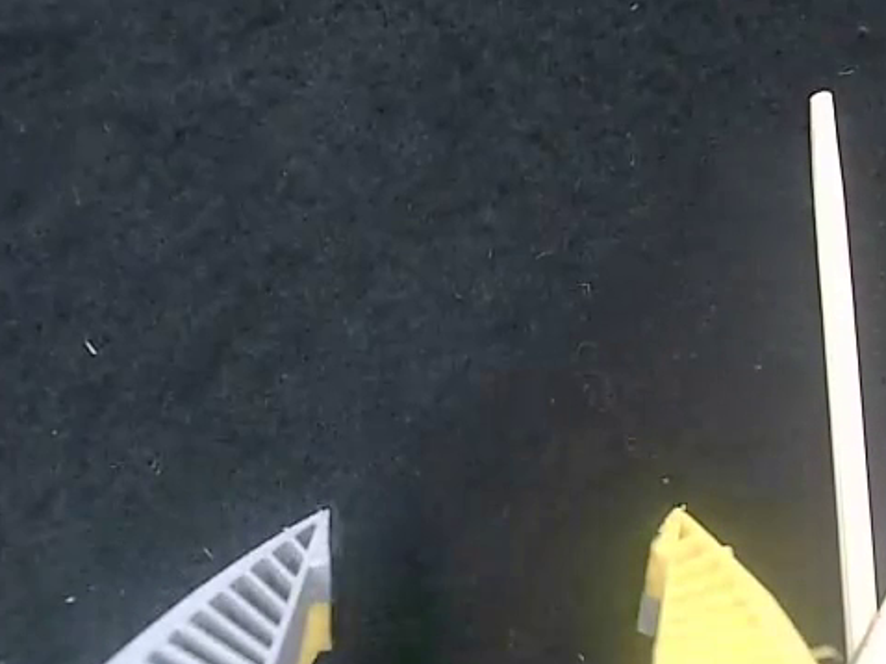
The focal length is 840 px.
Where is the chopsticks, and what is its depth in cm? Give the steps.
Pixel: (842, 353)
Edges: (822, 91), (862, 641)
Apparent size = sqrt((862 - 822)**2 + (641 - 91)**2) = 551 px
True size ~ 11.8 cm
Distance from the camera = focal length * true size / apparent size = 840 * 11.8 / 551 = 18.0 cm
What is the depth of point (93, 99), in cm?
15.7
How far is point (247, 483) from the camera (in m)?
0.149
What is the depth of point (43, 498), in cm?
14.2
